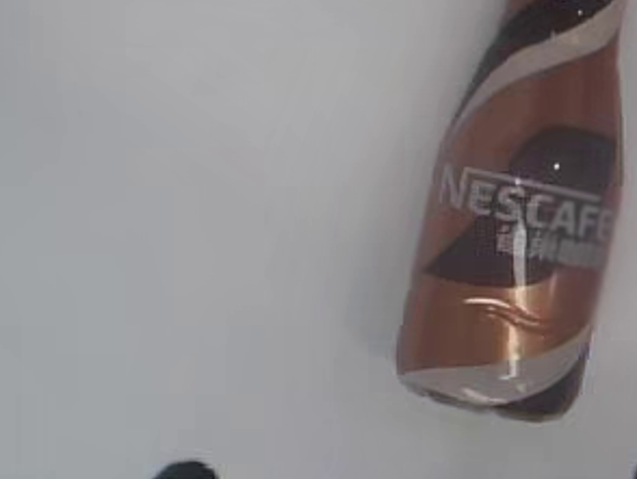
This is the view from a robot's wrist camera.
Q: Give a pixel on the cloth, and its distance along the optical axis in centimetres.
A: Not visible
Q: The coffee bottle @ <525, 202> or the spot at pixel <148, 187>: which one is nearer the camera?
A: coffee bottle @ <525, 202>
